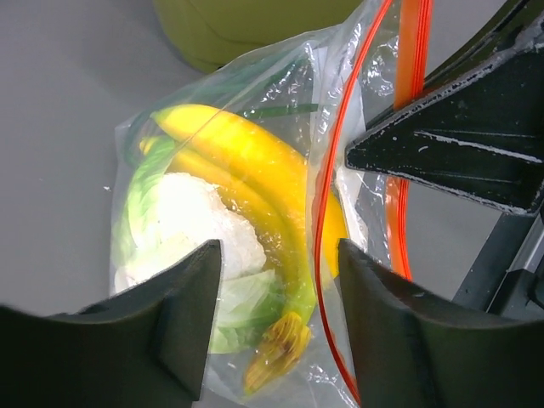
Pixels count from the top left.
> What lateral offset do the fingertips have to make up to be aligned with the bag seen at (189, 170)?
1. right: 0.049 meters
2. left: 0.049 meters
2
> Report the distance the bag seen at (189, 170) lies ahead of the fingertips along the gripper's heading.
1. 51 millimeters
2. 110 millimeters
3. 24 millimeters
1
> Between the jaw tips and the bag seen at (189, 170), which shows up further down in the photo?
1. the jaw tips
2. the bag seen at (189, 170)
1
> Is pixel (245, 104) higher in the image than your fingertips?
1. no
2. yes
2
